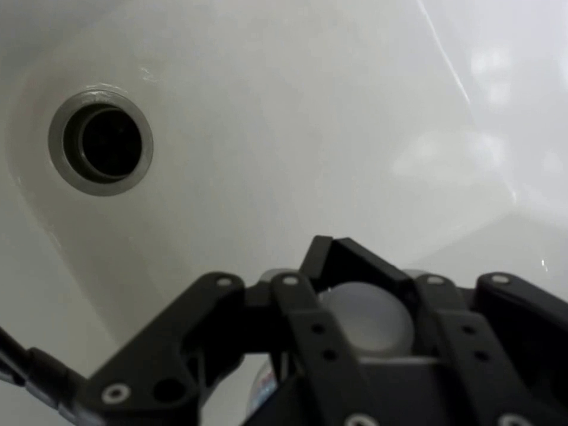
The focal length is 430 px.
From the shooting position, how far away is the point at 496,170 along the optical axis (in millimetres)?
469

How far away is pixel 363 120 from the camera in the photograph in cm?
45.8

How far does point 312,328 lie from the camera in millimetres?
98

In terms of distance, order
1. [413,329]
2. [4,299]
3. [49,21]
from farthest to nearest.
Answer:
1. [4,299]
2. [49,21]
3. [413,329]

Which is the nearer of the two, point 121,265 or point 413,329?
point 413,329

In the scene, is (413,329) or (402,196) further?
(402,196)

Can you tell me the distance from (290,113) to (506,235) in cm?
24.3

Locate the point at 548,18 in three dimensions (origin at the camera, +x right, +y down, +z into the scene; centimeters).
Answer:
(18.9, -14.0, 33.0)

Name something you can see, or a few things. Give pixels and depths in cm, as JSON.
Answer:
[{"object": "drain", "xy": [106, 141], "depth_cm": 45.8}]

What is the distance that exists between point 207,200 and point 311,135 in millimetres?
132

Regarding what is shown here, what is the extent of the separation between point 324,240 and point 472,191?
36.0 centimetres

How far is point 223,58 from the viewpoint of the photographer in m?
0.444

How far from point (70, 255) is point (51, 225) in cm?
4.0

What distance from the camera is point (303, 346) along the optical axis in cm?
9.3

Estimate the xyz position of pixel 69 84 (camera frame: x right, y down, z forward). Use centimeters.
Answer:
(-22.7, -13.7, 44.5)

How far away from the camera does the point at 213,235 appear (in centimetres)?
47.6

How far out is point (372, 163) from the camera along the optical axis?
18.33 inches

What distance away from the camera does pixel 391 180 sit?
1.538ft
